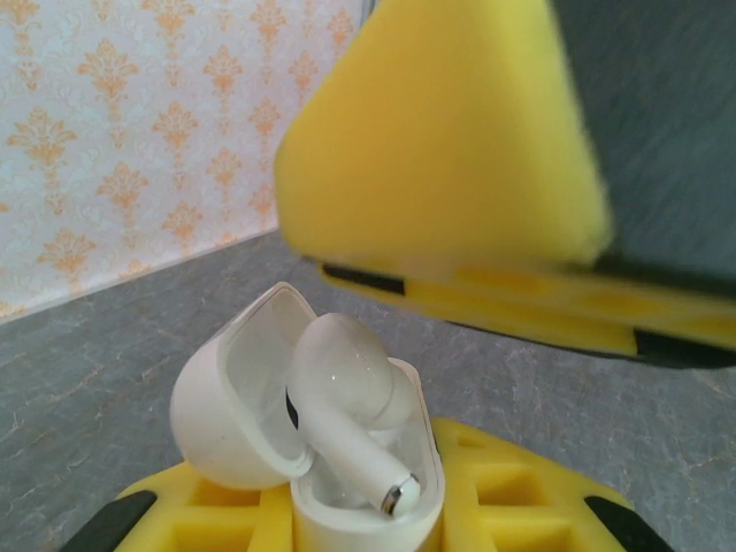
point column 671, row 438 observed depth	0.425 m
point column 384, row 389 to point column 650, row 422 straight line	0.482 m
farther one between point column 650, row 422 and point column 205, row 167	Point column 205, row 167
